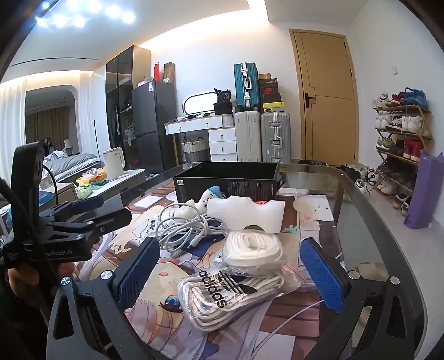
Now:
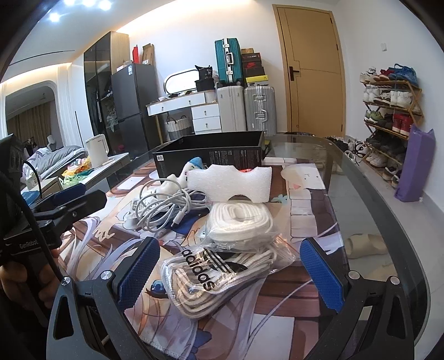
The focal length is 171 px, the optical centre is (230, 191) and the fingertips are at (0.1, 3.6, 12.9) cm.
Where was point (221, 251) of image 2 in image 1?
[235, 274]
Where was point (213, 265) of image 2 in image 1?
[227, 286]
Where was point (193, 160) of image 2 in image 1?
[211, 188]
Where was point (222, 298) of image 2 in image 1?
[233, 316]
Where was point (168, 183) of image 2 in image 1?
[187, 207]
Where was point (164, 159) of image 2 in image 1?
[184, 184]
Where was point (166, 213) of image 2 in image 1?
[183, 235]
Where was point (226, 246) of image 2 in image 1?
[240, 271]
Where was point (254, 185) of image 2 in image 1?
[268, 217]
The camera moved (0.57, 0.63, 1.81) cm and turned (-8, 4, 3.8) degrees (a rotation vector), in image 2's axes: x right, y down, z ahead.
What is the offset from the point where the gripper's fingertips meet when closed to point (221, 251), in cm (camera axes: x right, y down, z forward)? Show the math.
Same point in image 1: (235, 274)
Lens distortion: small
With the camera's turn undone = (235, 274) rotated by (8, -4, -3.8) degrees = (228, 246)
Shift in x = 228 - 221 = 7 px, too small to triangulate
Depth ~ 13.4 cm
Right of the camera ~ -0.7 cm
Down from the camera ~ 4.9 cm
Offset = (right, down, depth) - fingertips = (-0.7, 4.9, 13.4) - (0.1, 3.6, 12.9) = (-0.8, 1.3, 0.5) cm
Between the fingers? maybe
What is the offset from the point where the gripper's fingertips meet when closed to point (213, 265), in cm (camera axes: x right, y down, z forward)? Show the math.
Same point in image 1: (227, 286)
Lens distortion: too large to triangulate
Depth ~ 12.4 cm
Right of the camera ~ -1.3 cm
Down from the camera ~ 5.7 cm
Offset = (right, down, depth) - fingertips = (-1.3, 5.7, 12.4) - (0.1, 3.6, 12.9) = (-1.4, 2.1, -0.5) cm
Between the fingers? no
